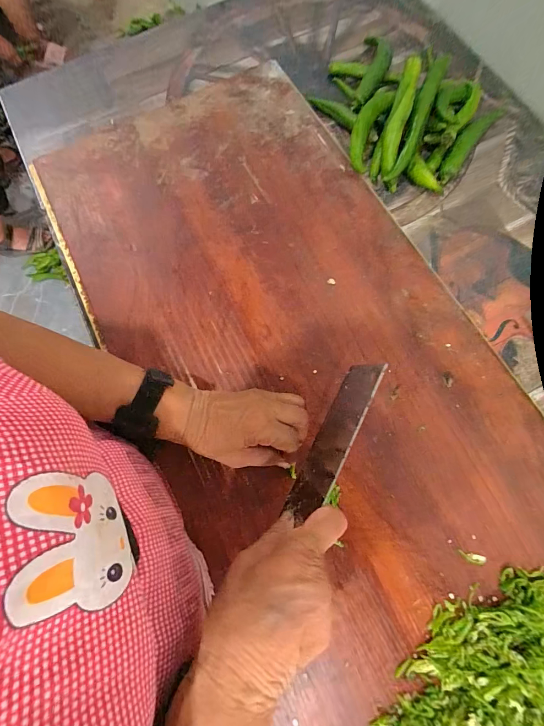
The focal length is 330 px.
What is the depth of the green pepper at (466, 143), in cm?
46.3
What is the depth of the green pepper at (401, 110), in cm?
44.1
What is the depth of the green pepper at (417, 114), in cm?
43.4
